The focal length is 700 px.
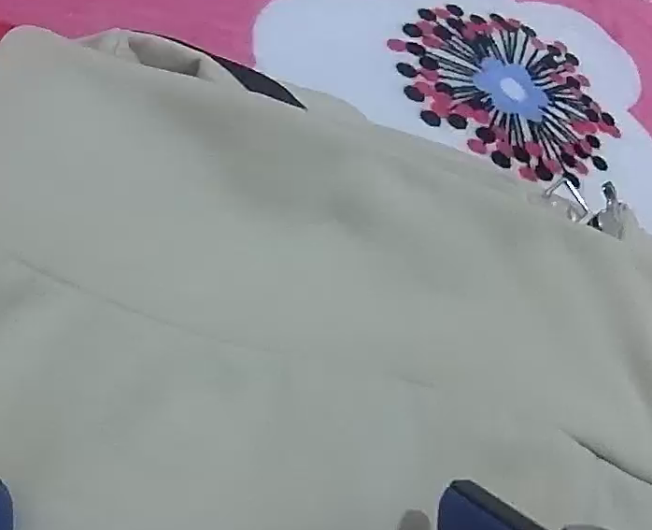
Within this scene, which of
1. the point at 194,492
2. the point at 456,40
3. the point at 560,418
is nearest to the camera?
the point at 194,492

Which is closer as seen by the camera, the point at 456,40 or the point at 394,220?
the point at 394,220

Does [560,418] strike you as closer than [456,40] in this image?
Yes

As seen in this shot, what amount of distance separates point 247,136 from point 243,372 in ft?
0.252

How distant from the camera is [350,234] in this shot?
214 millimetres

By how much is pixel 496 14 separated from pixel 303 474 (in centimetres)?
29.7

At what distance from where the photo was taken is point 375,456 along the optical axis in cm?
17.9

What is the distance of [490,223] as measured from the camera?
0.231 metres

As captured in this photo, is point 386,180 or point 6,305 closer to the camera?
point 6,305

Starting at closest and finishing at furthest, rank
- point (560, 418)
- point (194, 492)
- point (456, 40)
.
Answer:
point (194, 492) → point (560, 418) → point (456, 40)

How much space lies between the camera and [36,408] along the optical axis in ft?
0.508

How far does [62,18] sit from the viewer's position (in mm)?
269

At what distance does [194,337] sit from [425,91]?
184 mm

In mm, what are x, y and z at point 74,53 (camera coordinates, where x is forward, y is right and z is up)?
(218, -80, 71)

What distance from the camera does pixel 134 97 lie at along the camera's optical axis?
214 mm

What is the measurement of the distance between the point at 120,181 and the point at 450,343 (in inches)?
4.14

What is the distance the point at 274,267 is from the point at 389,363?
0.041 m

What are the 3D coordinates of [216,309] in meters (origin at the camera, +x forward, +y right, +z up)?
(0.186, -0.029, -0.012)

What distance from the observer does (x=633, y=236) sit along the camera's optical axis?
26.3 cm

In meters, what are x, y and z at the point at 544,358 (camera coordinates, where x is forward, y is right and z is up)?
(0.216, 0.069, -0.027)

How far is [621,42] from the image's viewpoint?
42.0 centimetres

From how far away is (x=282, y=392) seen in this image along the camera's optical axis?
7.07 inches

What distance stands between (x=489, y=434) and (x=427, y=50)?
0.204m
